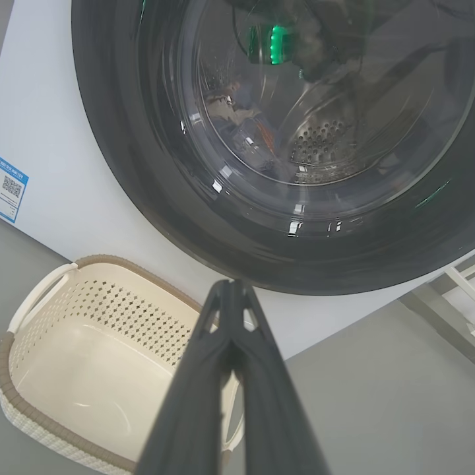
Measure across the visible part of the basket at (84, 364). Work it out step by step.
Physical size ≈ 24.0 cm
Edges: (50, 447), (128, 261)
Apparent size = √((128 − 50)² + (447 − 261)²) = 202 px
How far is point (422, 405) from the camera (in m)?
1.057
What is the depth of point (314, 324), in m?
0.541
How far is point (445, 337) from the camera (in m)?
1.591
